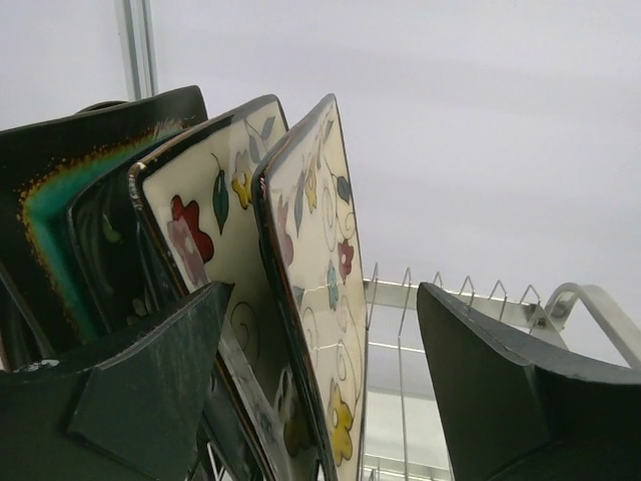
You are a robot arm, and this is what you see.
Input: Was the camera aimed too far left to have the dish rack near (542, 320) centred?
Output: yes
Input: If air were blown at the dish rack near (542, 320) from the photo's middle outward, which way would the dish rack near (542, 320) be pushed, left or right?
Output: right
